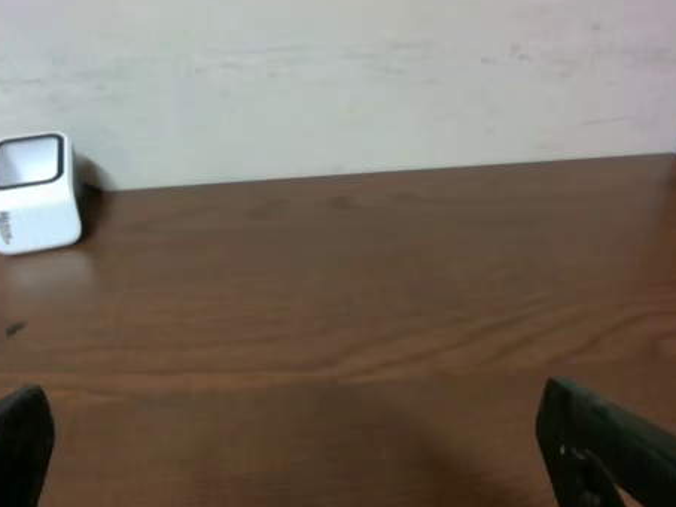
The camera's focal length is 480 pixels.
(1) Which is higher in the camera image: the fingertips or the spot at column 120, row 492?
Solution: The fingertips are higher in the camera image.
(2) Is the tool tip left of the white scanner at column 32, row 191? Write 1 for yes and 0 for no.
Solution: 0
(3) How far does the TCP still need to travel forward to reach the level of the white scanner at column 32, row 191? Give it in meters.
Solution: 0.369 meters more.
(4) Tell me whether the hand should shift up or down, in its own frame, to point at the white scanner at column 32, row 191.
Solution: You'd move down.
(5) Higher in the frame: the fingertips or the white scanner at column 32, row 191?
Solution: The white scanner at column 32, row 191 is higher in the frame.
